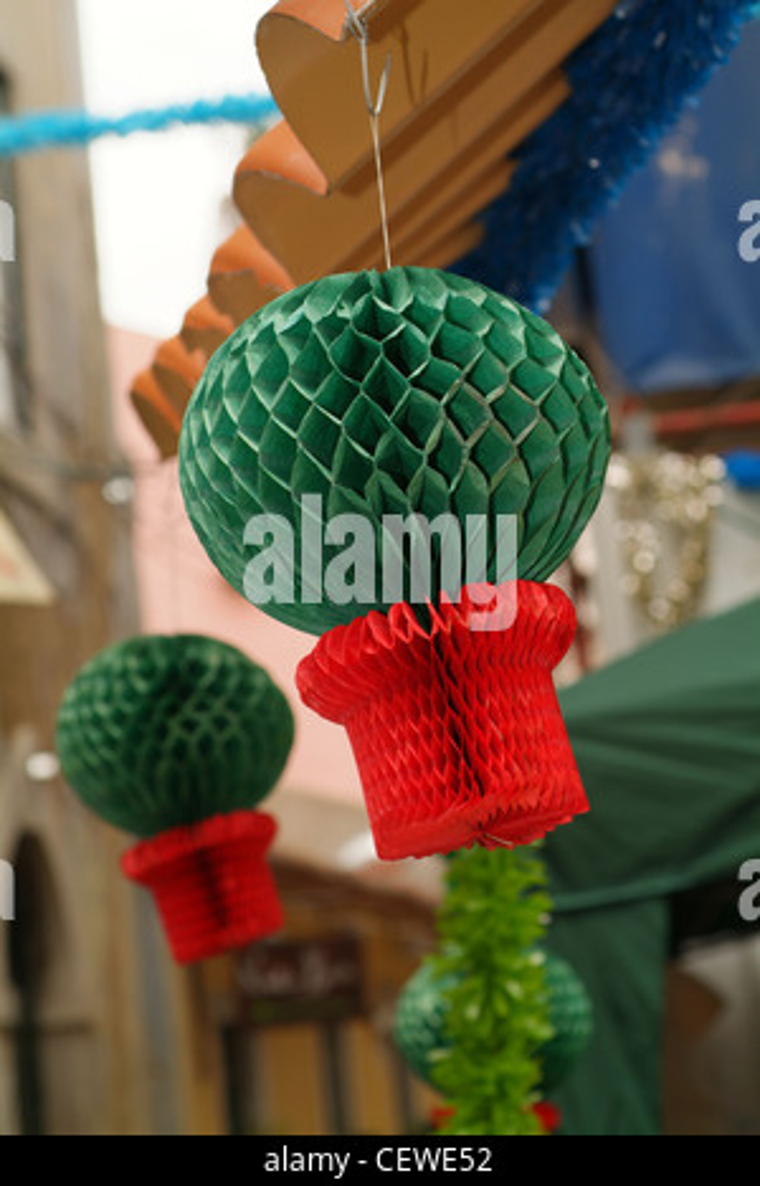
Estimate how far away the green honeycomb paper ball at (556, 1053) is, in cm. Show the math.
Edge pixels: (392, 1023), (592, 1022)
True size ≈ 36.1 cm
Size in the image = √((592 − 392)² + (1023 − 1022)²) = 200 px
Focal length ≈ 1540 px
Distance from the camera = focal length × true size ÷ size in the image = 1540 × 36.1 ÷ 200 = 278.0 cm
